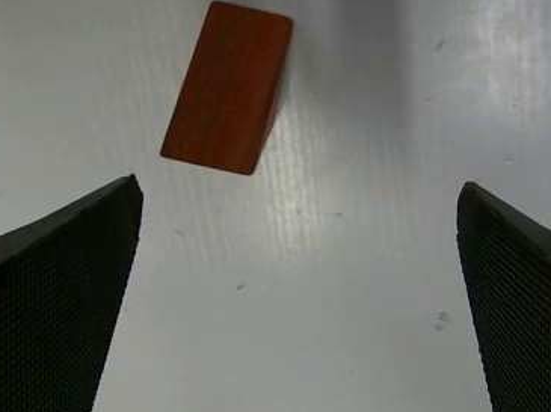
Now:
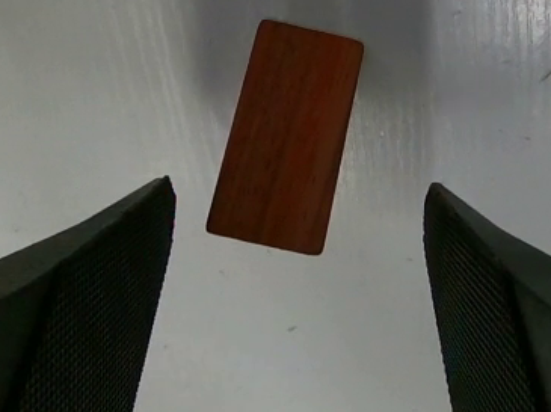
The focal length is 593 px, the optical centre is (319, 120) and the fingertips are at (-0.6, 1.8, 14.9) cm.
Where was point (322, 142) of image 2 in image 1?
[256, 91]
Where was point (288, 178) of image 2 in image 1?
[228, 115]
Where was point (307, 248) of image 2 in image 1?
[242, 168]
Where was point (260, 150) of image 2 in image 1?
[206, 94]
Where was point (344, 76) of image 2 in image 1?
[276, 43]
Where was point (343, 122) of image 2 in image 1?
[274, 78]
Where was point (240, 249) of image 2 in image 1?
[194, 201]
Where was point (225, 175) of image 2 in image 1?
[178, 113]
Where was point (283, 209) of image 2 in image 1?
[223, 138]
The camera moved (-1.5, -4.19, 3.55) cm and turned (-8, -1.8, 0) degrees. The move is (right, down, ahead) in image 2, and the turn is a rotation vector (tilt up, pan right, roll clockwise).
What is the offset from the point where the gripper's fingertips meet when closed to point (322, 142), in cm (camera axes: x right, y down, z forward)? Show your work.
Match in image 1: (256, 91)
Lens distortion: small
With the camera's turn undone = (256, 91) rotated by (8, 1.8, 0) degrees = (274, 7)
Disparity in y = 7 - 142 = -135 px
Pixels from centre = 7 - 120 = -113 px
Depth = (focal length * move down - pixels from centre * move ahead) / disparity = (593 * (-4.19) - (-113) * 3.55) / (-135) = (-2484.67 - (-401.15)) / (-135) = -2083.52 / (-135) = 15.4 cm
Right of the camera = (x - centre x) * depth / focal length = (322 - 319) * 15.4 / 593 = 0.1 cm
Down from the camera = (y - centre y) * depth / focal length = (142 - 120) * 15.4 / 593 = 0.6 cm
Offset = (right, down, depth) - fingertips = (0.1, 0.6, 15.4) - (-0.6, 1.8, 14.9) = (0.7, -1.2, 0.5) cm
Is that point where the fingertips would close? maybe
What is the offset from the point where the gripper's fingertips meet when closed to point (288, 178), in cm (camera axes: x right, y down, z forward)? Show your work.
Match in image 1: (228, 115)
Lens distortion: small
With the camera's turn undone = (228, 115) rotated by (8, 1.8, 0) degrees = (246, 32)
Disparity in y = 32 - 178 = -146 px
Pixels from centre = 32 - 120 = -88 px
Depth = (focal length * move down - pixels from centre * move ahead) / disparity = (593 * (-4.19) - (-88) * 3.55) / (-146) = (-2484.67 - (-312.4)) / (-146) = -2172.27 / (-146) = 14.9 cm
Right of the camera = (x - centre x) * depth / focal length = (288 - 319) * 14.9 / 593 = -0.8 cm
Down from the camera = (y - centre y) * depth / focal length = (178 - 120) * 14.9 / 593 = 1.5 cm
Offset = (right, down, depth) - fingertips = (-0.8, 1.5, 14.9) - (-0.6, 1.8, 14.9) = (-0.2, -0.3, 0.0) cm
Is that point where the fingertips would close? yes
